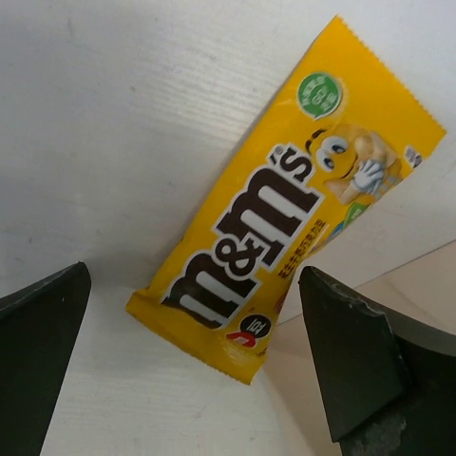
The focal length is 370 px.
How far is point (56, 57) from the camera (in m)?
0.120
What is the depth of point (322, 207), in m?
0.146
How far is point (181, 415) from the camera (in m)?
0.189
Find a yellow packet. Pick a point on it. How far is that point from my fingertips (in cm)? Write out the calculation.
Where the fingertips would meet: at (193, 275), depth ~ 14.9 cm
Yellow packet: at (343, 133), depth ~ 14.3 cm
Forward = object depth - fingertip depth = 14.3 - 14.9 = -0.6 cm
Right of the fingertips ~ 5.8 cm
Down from the fingertips ~ -5.5 cm
Straight-line distance = sqrt(forward**2 + right**2 + down**2) = sqrt((-0.6)**2 + 5.8**2 + (-5.5)**2) = 8.0 cm
